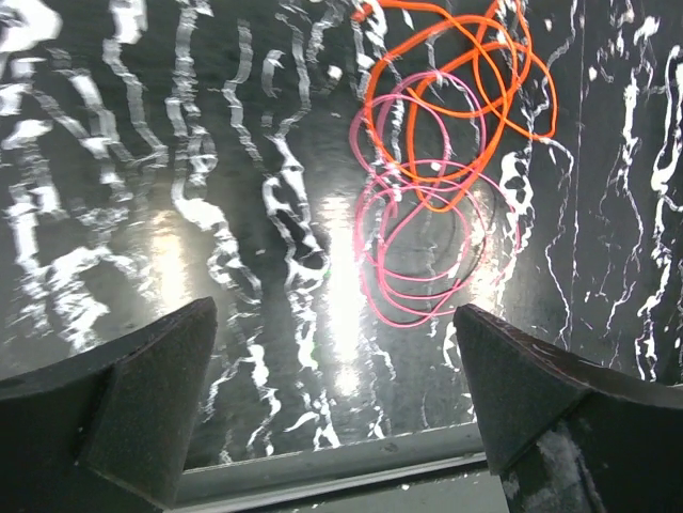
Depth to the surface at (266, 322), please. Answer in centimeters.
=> 27.8 cm
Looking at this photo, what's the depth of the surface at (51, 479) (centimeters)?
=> 6.5 cm
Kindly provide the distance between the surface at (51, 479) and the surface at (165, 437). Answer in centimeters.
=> 4.4 cm
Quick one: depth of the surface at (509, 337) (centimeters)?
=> 11.1 cm
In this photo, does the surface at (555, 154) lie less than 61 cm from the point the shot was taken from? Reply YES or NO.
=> YES
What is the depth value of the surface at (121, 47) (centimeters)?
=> 23.7 cm
